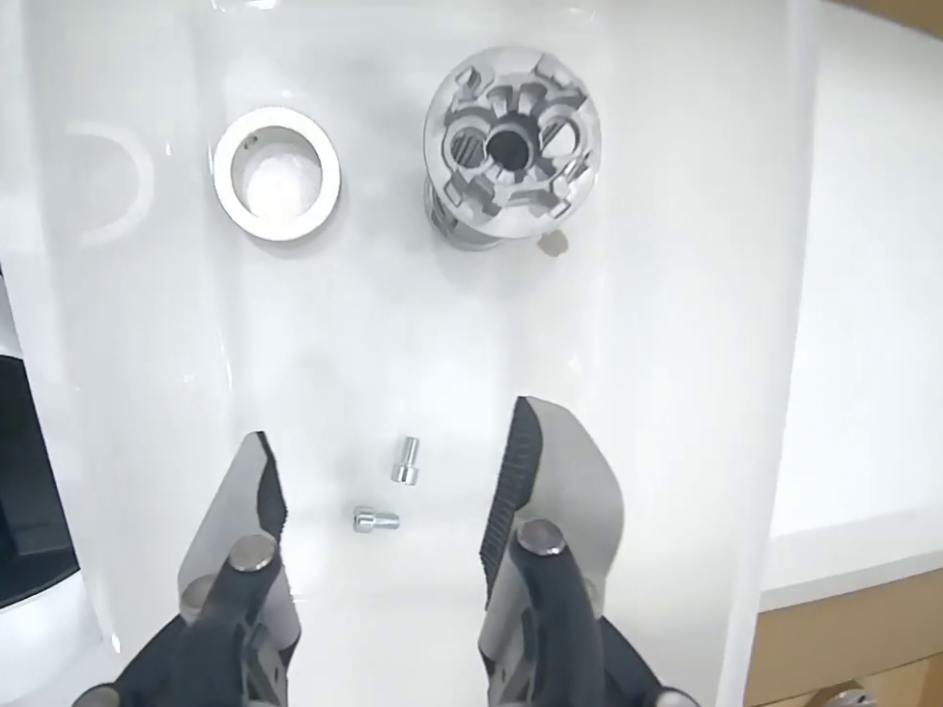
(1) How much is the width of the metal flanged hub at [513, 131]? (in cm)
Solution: 5.7 centimeters
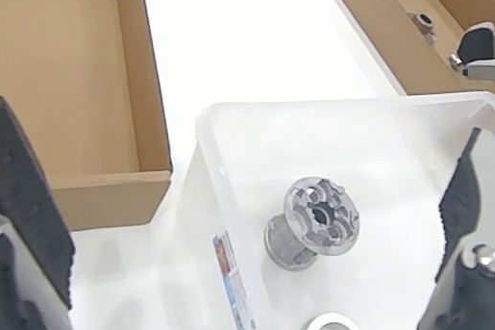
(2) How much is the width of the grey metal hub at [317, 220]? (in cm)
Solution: 7.0 centimeters
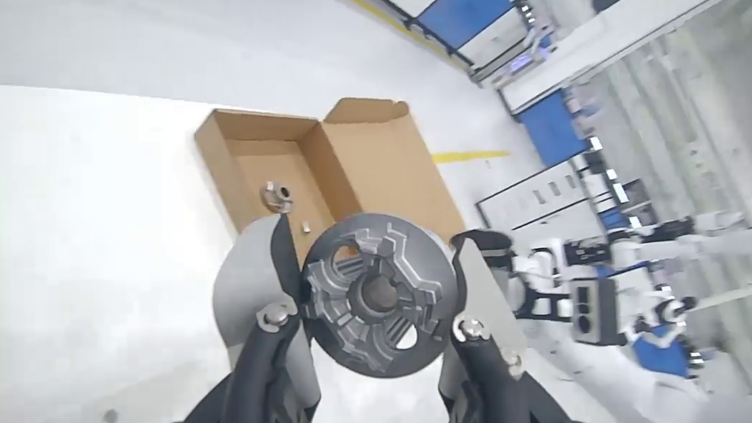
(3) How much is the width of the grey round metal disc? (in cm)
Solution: 4.9 centimeters
